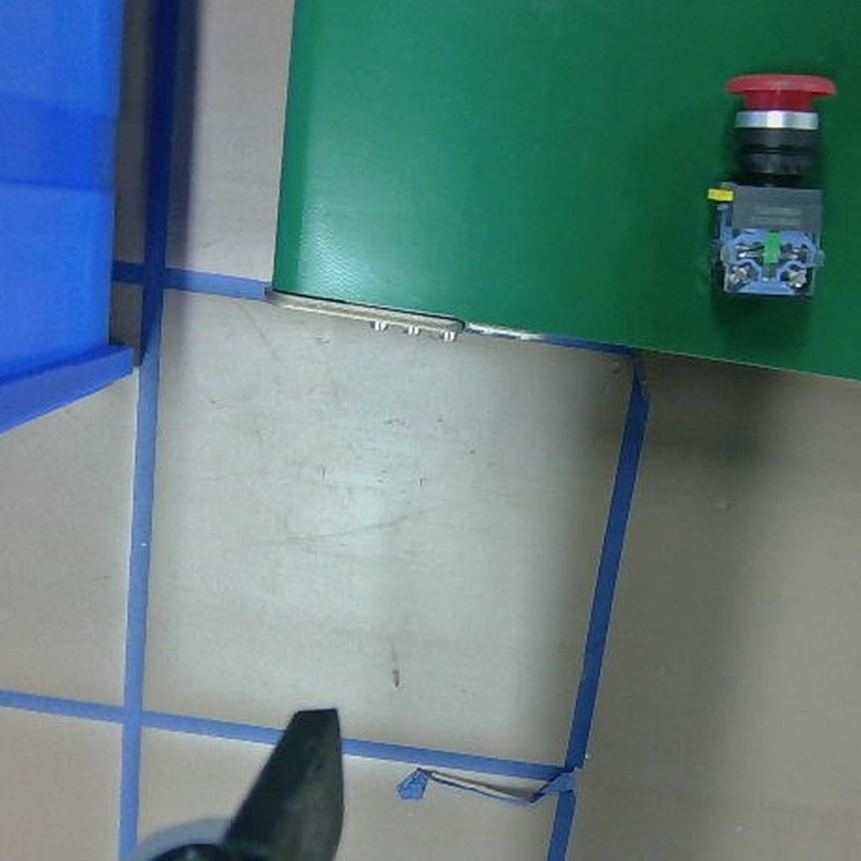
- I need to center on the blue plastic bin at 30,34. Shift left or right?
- left
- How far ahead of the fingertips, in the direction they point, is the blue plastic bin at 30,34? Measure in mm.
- 177 millimetres
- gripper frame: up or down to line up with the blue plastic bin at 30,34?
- up
